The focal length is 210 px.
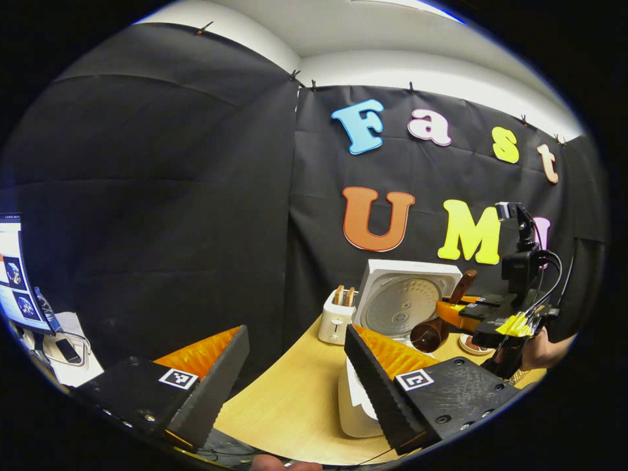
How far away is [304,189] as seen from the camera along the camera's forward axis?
3.131ft

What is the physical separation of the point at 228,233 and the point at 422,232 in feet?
2.643

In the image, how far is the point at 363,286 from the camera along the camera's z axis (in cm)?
38.8

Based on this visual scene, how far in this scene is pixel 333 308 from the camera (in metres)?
0.624

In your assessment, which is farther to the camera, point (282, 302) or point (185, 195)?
point (282, 302)

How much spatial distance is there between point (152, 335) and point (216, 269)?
384 millimetres

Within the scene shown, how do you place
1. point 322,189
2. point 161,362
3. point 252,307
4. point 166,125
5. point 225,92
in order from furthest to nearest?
point 322,189
point 252,307
point 225,92
point 166,125
point 161,362

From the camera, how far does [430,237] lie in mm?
831

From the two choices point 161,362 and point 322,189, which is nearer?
point 161,362

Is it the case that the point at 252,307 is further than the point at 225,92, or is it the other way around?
the point at 252,307

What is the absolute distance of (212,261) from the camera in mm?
666

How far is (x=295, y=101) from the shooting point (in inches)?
34.94

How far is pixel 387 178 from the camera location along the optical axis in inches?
34.35

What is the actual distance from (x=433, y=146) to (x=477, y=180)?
278 mm

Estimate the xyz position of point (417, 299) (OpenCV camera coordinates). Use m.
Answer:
(0.227, 0.157, 0.397)

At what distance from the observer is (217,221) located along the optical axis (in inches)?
26.37

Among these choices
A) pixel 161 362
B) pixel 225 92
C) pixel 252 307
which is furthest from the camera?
pixel 252 307

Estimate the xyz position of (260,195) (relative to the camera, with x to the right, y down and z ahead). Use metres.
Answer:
(-0.216, -0.187, 0.818)

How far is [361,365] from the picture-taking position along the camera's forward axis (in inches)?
4.08

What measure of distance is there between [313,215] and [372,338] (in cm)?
85.7

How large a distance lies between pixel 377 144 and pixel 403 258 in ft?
1.994

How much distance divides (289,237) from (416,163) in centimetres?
72.4

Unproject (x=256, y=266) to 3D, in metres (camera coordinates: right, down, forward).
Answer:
(-0.242, 0.148, 0.842)
